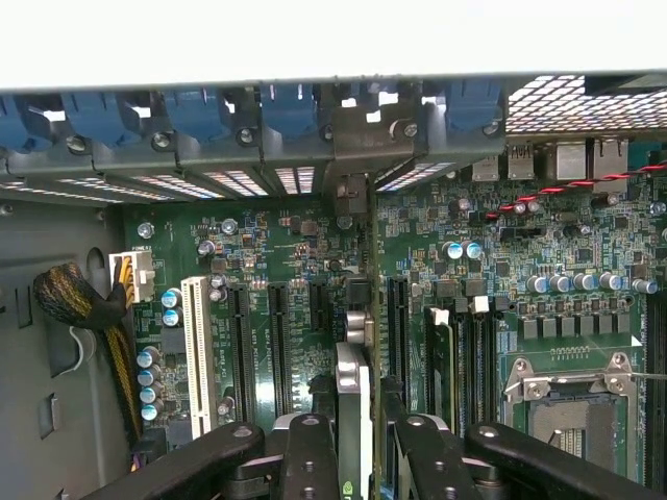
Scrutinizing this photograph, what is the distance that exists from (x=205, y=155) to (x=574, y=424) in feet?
0.79

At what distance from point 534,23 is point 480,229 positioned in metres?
0.17

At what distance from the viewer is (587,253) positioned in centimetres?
22.3

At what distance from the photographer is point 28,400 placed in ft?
0.47

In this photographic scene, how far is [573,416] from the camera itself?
22.6cm

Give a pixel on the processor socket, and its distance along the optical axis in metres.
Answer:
(568,405), 0.225 metres

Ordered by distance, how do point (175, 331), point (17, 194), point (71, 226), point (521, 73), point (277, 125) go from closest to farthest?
point (521, 73)
point (277, 125)
point (17, 194)
point (71, 226)
point (175, 331)

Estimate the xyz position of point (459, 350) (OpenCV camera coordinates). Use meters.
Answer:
(0.068, 0.051, 0.219)

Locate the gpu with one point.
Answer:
(355, 381)

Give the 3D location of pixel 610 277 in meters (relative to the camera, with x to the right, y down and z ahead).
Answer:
(0.148, 0.012, 0.217)

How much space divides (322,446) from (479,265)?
0.15 metres

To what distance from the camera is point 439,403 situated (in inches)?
8.60

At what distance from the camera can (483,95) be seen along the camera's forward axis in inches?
3.52

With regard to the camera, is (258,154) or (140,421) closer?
(258,154)

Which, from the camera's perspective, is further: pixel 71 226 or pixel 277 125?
pixel 71 226

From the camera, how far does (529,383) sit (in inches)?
8.71

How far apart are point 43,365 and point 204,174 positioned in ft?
0.33

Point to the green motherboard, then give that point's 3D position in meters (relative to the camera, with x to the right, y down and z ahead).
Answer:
[282,259], at (-0.026, 0.003, 0.214)

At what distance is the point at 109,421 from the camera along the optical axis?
19.5 cm

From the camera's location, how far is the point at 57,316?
141mm
